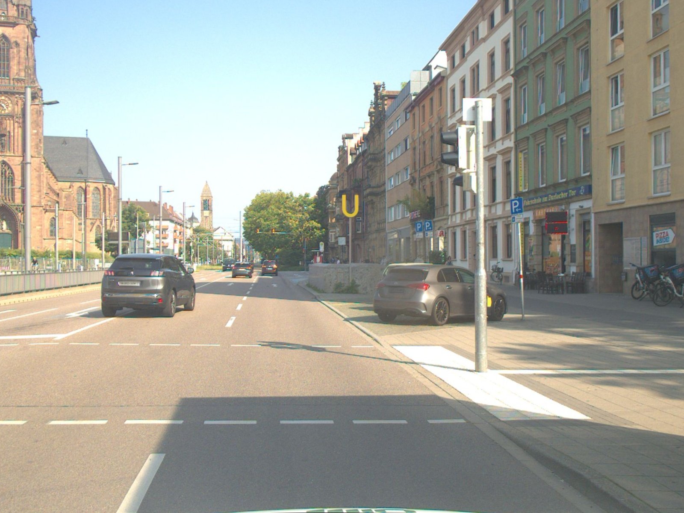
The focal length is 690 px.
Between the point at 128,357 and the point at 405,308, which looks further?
the point at 405,308

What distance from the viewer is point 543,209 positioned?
34617mm

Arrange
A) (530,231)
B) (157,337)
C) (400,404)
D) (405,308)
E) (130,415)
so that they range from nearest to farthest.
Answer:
(130,415) < (400,404) < (157,337) < (405,308) < (530,231)

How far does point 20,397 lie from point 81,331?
7.15 meters

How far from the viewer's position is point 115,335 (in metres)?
13.5

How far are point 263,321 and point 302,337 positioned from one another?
12.4ft

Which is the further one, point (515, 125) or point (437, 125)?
point (437, 125)

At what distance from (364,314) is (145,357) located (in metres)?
10.3

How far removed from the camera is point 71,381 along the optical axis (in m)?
8.13

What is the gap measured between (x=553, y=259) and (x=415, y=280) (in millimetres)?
20106

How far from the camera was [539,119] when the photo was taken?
35424 mm

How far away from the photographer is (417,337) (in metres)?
13.8

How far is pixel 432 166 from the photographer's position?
57559mm

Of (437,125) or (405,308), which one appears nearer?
(405,308)

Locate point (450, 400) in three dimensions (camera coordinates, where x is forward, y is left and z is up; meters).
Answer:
(7.47, -1.17, -1.48)

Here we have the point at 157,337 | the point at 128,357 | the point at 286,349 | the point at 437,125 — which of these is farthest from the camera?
the point at 437,125

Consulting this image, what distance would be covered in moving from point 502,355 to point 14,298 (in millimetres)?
23343

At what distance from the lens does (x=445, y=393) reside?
25.9 feet

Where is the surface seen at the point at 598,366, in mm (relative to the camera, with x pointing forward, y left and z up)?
(10130, -3719, -1523)

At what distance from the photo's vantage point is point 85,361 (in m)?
10.0

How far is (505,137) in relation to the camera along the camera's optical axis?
133ft

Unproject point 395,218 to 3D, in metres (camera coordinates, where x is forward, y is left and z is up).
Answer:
(74.06, -5.71, 3.92)

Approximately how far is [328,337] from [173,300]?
226 inches
